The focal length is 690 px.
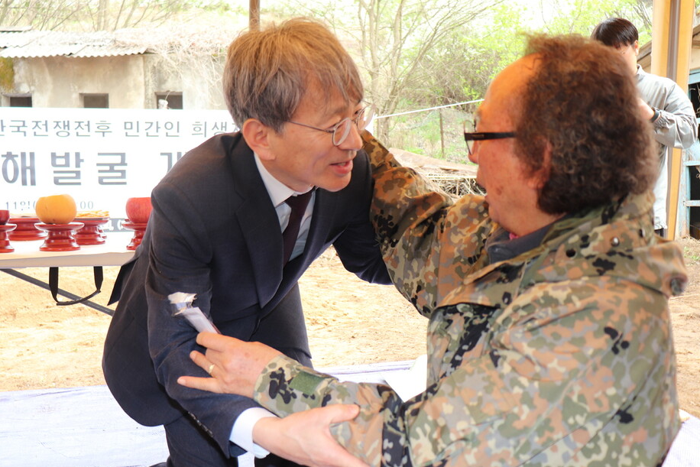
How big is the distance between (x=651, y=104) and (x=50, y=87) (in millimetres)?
3897

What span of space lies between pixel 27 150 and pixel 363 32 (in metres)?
3.50

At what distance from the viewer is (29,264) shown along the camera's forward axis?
2673mm

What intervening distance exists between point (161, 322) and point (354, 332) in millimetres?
3878

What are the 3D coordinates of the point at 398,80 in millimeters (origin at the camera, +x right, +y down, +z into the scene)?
(468, -1476, 6719)

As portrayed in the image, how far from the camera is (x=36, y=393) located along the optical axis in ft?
10.3

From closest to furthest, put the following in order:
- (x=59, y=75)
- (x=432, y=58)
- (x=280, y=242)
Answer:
(x=280, y=242), (x=59, y=75), (x=432, y=58)

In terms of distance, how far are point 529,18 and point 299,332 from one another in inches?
229

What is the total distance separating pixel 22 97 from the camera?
4902mm

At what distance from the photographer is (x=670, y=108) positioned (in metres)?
2.96

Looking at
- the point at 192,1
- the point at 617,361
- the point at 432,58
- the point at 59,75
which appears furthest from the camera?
the point at 432,58

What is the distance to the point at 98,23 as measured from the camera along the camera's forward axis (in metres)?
5.31

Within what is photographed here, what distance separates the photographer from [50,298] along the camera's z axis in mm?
5572

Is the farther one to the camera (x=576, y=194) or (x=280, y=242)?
(x=280, y=242)

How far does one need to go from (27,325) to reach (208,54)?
2410 mm

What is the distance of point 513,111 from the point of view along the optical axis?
3.54 ft

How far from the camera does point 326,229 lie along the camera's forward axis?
1.58 m

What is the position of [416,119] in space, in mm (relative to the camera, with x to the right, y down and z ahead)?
(635, -1081, 6606)

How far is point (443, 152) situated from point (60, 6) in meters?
3.38

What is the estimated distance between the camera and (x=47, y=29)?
521 centimetres

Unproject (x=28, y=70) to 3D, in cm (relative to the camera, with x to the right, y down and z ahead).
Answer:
(-224, -114, 484)

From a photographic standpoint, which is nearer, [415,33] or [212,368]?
[212,368]
